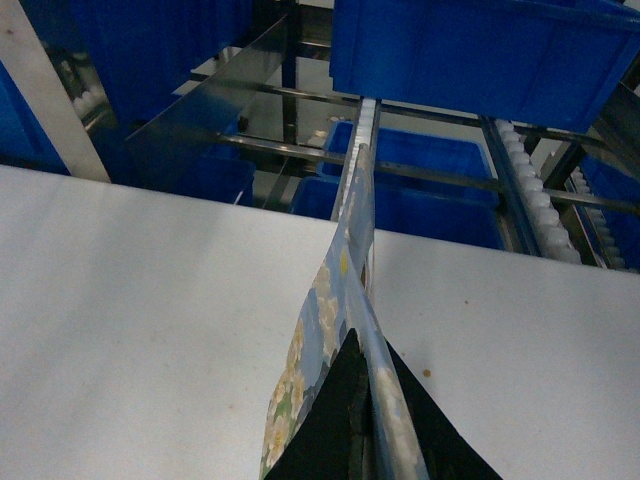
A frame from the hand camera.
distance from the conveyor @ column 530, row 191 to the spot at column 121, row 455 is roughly fifty-one centimetres
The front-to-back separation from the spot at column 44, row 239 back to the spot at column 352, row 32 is thirty-two centimetres.
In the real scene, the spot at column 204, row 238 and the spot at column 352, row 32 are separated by forty-seven centimetres, point to point.
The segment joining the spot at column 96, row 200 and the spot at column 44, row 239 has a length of five centimetres.
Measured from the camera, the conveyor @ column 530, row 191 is fifty-one centimetres away.
